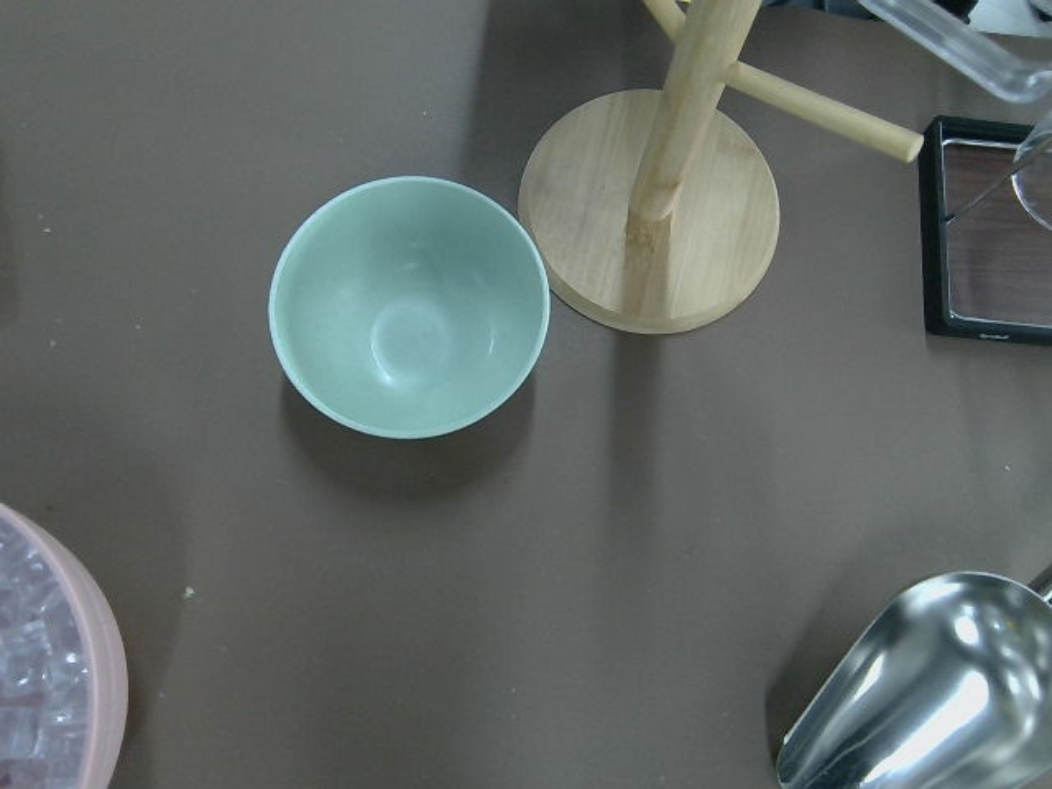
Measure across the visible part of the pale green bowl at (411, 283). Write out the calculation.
Physical size ≈ 13.3 cm
Edge pixels: (270, 307), (548, 307)
Size in pixels = 548 − 270 = 278 px
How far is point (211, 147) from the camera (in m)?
0.444
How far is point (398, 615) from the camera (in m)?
0.383
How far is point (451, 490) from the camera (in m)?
0.399
